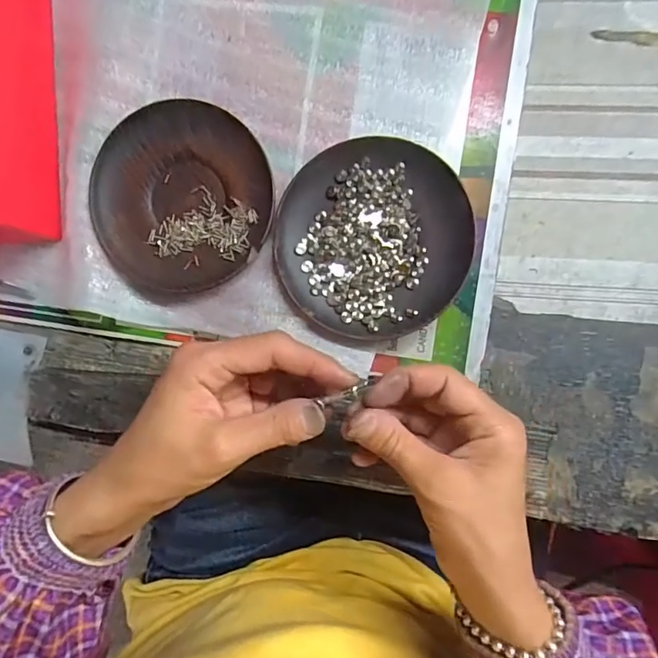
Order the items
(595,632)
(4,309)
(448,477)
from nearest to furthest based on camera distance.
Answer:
1. (448,477)
2. (595,632)
3. (4,309)

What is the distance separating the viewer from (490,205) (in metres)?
0.315

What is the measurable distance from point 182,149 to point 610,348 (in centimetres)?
29.4

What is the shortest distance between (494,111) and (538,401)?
0.593 ft

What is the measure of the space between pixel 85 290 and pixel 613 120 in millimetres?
342

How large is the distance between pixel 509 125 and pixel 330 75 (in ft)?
0.380

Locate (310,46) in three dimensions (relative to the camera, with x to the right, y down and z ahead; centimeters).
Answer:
(-1.2, -18.0, 32.5)

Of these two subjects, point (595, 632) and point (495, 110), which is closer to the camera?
point (595, 632)

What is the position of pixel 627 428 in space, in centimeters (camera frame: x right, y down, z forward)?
(18.0, 6.0, 30.7)

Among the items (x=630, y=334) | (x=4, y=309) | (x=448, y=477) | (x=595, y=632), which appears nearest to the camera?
(x=448, y=477)

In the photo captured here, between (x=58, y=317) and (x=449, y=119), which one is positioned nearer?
(x=449, y=119)

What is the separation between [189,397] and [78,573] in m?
0.105

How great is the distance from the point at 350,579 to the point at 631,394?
238mm

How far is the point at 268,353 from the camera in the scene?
25.1 cm

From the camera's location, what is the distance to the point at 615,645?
0.262 meters

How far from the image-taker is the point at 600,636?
265 millimetres

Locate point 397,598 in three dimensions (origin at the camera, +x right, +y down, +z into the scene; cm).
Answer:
(5.0, 19.7, 37.4)

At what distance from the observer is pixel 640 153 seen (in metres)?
0.305

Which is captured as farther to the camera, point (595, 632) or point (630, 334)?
point (630, 334)

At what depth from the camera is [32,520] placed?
24.5 centimetres

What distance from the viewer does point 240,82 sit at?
33.2cm

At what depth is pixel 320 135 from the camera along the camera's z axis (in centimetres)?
32.6

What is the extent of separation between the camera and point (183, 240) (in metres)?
0.327
